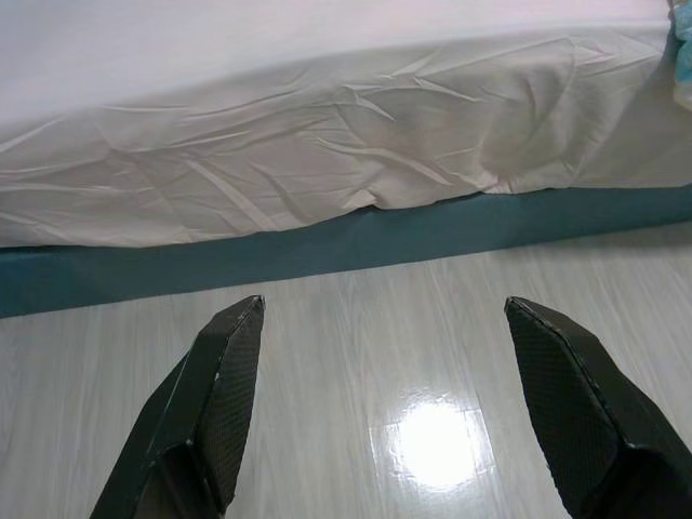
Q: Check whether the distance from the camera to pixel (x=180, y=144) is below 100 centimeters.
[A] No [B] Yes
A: B
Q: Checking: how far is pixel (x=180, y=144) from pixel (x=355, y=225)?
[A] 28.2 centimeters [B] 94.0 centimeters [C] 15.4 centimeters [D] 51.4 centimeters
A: A
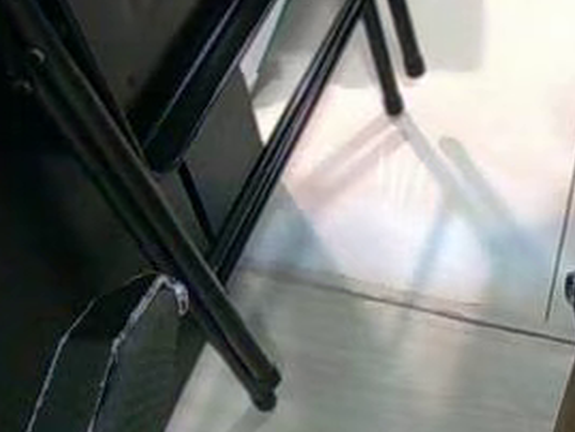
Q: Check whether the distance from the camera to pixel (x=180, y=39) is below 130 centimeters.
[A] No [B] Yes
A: B
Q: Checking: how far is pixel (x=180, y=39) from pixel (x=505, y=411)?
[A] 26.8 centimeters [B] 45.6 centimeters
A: B
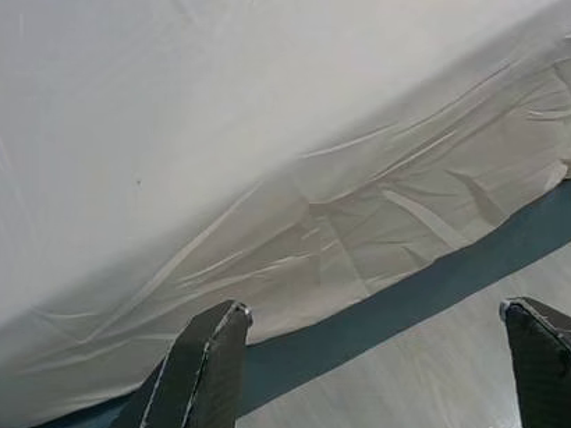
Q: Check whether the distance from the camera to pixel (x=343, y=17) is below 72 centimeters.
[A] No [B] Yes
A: B
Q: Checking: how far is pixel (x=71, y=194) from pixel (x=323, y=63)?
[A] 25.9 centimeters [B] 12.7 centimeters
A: A
